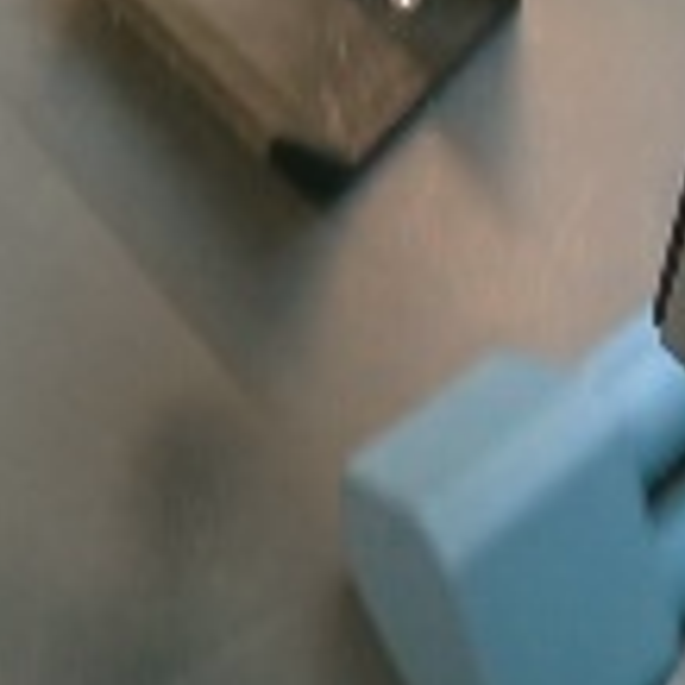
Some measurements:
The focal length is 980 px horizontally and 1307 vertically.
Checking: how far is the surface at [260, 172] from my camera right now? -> Approx. 28.7 cm.
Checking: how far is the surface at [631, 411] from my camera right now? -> Approx. 18.8 cm.
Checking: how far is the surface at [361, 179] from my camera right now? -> Approx. 28.3 cm.
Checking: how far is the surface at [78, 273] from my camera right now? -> Approx. 27.6 cm.
